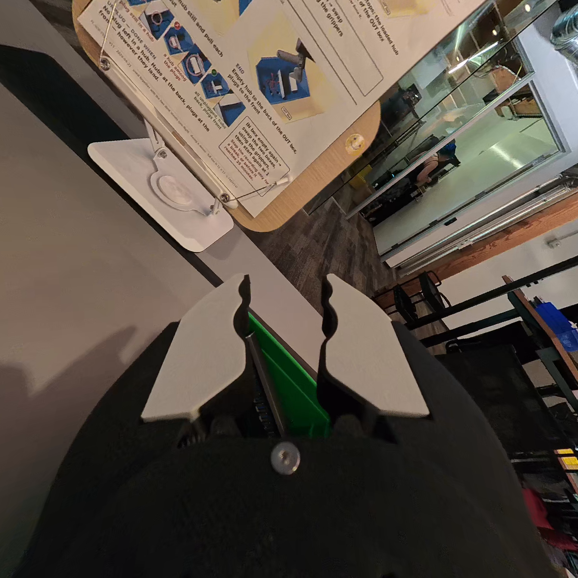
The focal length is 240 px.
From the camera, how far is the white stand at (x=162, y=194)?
16.7 in
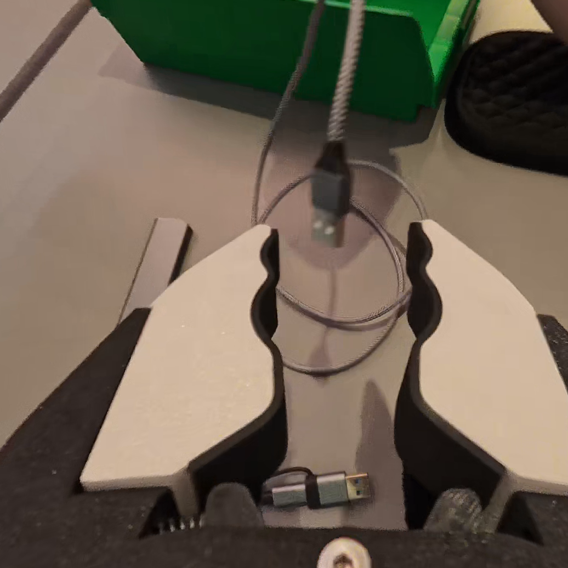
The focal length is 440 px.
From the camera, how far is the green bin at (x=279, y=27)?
11.5 in
